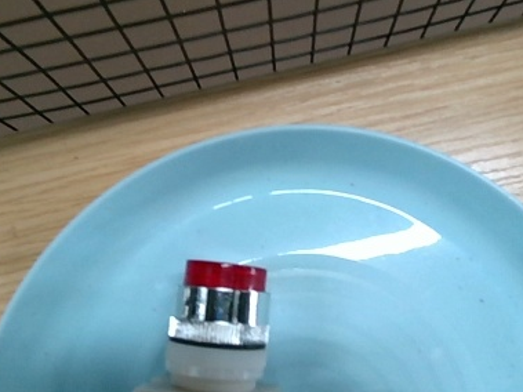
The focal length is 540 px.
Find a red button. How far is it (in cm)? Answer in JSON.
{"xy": [203, 273], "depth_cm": 15.0}
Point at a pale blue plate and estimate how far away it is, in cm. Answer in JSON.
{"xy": [427, 298], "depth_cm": 16.3}
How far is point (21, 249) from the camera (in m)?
0.176
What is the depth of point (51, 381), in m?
0.159
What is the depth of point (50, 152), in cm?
17.9
